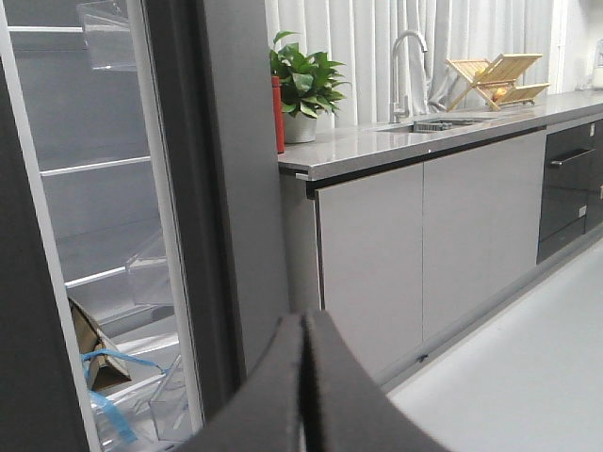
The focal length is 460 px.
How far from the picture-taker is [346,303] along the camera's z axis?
1408mm

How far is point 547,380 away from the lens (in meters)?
1.549

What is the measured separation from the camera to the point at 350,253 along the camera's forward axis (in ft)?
4.610

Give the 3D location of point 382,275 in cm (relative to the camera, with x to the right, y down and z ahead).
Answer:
(27.3, 19.7, 151.7)

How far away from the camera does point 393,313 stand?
5.195 feet

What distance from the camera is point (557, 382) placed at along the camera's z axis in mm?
1539

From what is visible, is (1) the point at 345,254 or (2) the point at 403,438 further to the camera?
(1) the point at 345,254

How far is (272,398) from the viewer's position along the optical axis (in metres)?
0.075

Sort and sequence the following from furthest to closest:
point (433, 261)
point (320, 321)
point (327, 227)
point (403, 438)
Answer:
point (433, 261)
point (327, 227)
point (320, 321)
point (403, 438)

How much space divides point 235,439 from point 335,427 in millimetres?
14

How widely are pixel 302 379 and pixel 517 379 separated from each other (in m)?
1.722

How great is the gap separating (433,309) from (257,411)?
1801 mm

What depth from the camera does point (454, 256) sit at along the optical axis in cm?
183.0

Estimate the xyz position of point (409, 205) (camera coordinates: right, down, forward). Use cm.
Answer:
(38.0, -3.2, 159.0)

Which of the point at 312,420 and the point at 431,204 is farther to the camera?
the point at 431,204

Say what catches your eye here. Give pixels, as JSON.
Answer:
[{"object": "tap", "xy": [395, 75]}, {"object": "plant", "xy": [306, 89]}, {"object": "wooden rack", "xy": [499, 76]}, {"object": "counter", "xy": [424, 137]}]

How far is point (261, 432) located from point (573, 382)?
1.807 metres

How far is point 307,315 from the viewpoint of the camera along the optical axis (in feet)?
0.350
